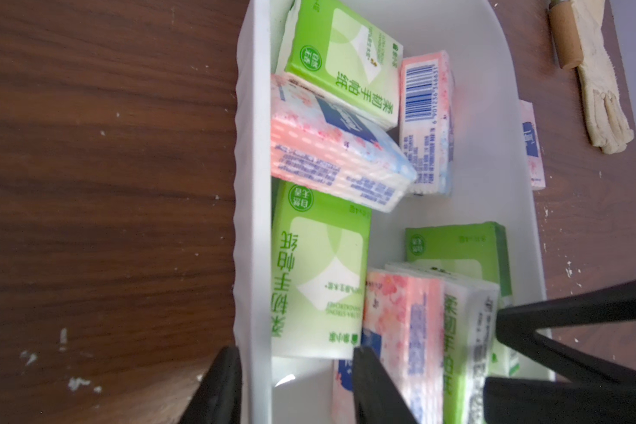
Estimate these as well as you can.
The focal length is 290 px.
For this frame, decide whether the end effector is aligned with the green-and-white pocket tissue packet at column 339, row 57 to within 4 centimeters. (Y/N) N
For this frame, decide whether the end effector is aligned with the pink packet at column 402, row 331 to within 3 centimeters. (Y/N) N
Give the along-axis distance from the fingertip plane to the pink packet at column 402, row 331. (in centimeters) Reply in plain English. Looking down the gripper's axis, the fingertips are behind the pink packet at column 402, row 331 by 2.4 centimeters.
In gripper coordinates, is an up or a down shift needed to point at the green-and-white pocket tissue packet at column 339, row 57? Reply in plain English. For pointing at the green-and-white pocket tissue packet at column 339, row 57, the required vertical shift in gripper coordinates is up.
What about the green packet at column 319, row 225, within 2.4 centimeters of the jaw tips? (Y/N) N
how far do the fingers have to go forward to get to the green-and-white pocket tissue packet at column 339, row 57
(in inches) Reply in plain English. The fingertips would draw even with the green-and-white pocket tissue packet at column 339, row 57 after a forward move of 4.2 inches.
